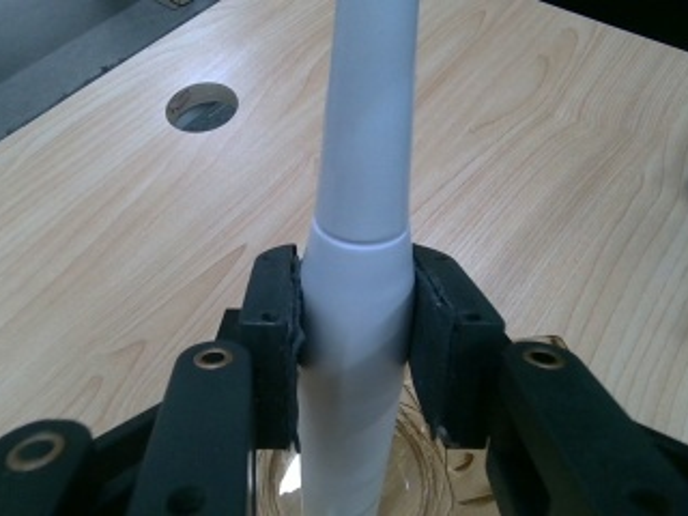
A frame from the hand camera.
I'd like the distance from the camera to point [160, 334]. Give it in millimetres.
Roughly 225 millimetres.
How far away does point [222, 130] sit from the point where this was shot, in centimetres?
Roughly 29.9 centimetres.
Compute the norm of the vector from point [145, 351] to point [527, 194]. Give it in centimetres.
Straight line: 22.5 centimetres.
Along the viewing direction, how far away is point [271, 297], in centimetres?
Somewhere near 8.3 centimetres.
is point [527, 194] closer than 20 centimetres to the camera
nope
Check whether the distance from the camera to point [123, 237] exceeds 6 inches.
yep
